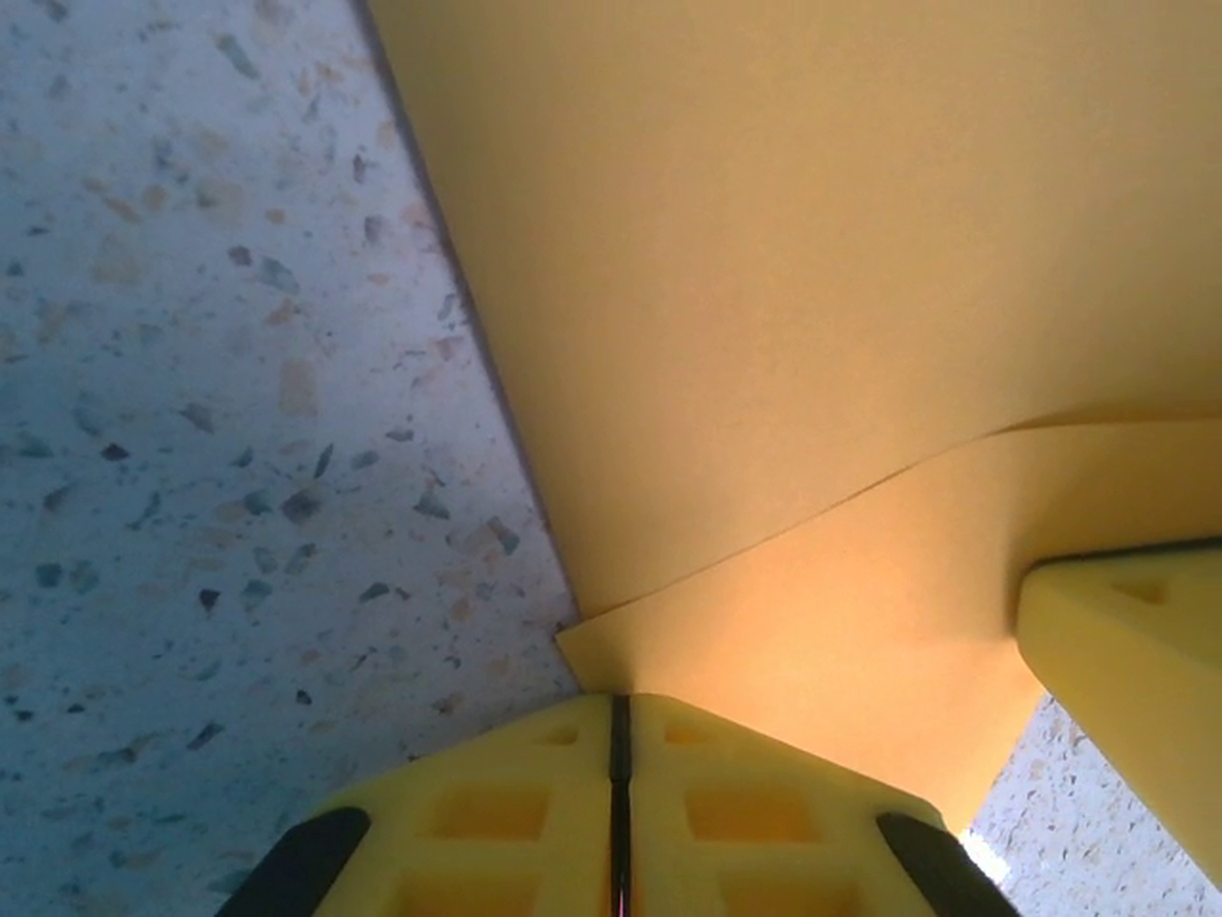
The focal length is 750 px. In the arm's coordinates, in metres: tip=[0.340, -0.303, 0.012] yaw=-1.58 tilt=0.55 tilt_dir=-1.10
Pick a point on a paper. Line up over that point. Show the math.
Paper: at (854, 639)
Where the gripper would land: (621, 730)
Gap right in the image: about 0.035 m
Gap up in the image: about 0.005 m
Image right, in the arm's axes = (cos(yaw), sin(yaw)) = (cos(-1.58), sin(-1.58)) = (-0.009, -1.000)
Image up, in the arm's axes = (-sin(yaw), cos(yaw)) = (1.000, -0.009)
Move = gap right * image right + gap up * image up = 0.035 * (-0.009, -1.000) + 0.005 * (1.000, -0.009) = (0.005, -0.035) m
New position = tip + move = (0.340, -0.303) + (0.005, -0.035) = (0.345, -0.338) m
Length of the move = sqrt(0.005^2 + (-0.035)^2) = 0.035 m
Lined up before the move (within 0.02 m)? 0.035 >= 0.02, so no
